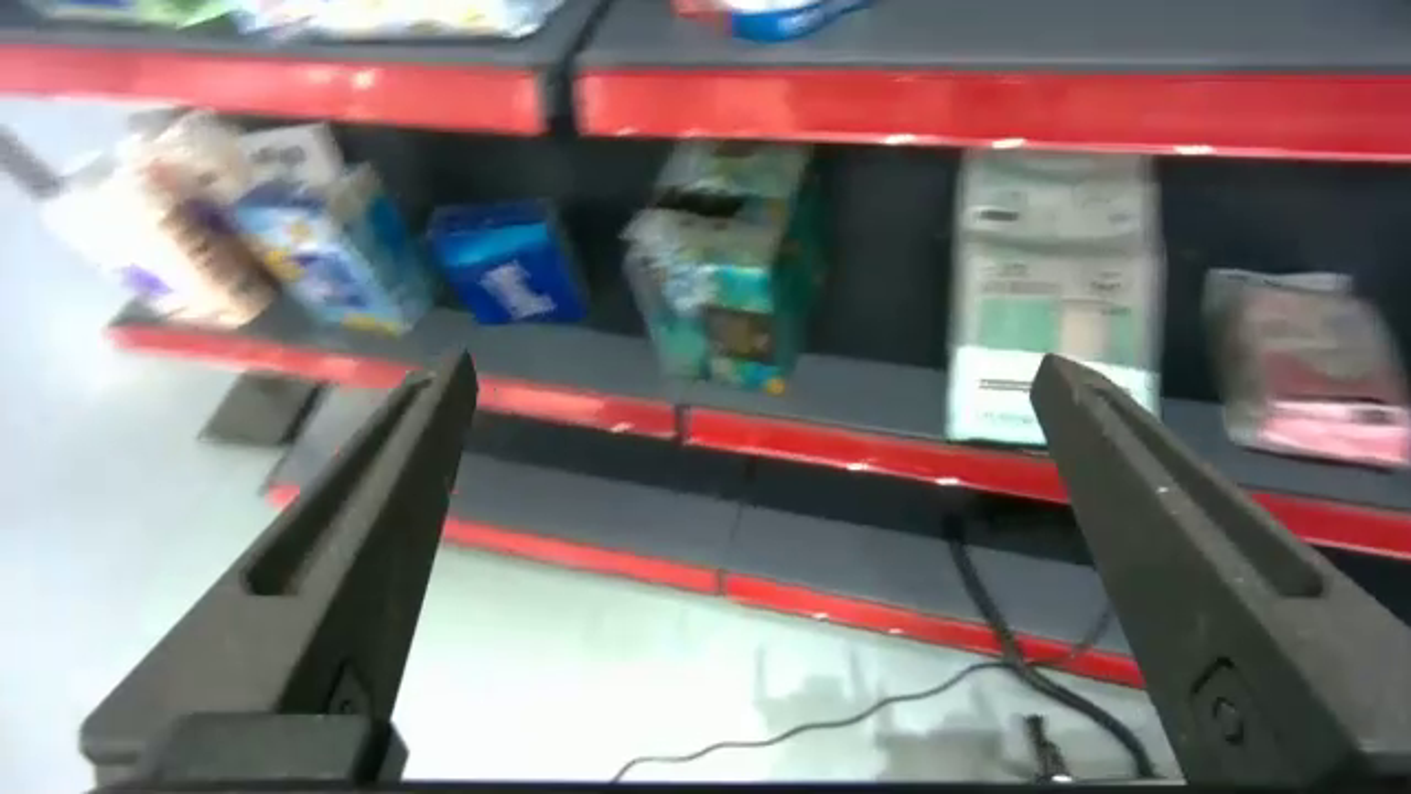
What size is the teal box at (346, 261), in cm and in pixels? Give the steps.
Actual span ≈ 19.2 cm
Edges: (297, 186), (393, 331)
Span in pixels = √((393 - 297)² + (331 - 186)²) = 174 px
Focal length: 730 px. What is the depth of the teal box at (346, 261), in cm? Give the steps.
Depth = focal length · actual span / span in pixels = 730 · 19.2 / 174 = 80.6 cm
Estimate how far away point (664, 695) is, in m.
1.09
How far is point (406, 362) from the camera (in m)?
0.87
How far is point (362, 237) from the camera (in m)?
0.79
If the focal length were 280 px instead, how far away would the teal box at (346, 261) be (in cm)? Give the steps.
Depth = focal length · actual span / span in pixels = 280 · 19.2 / 174 = 30.9 cm
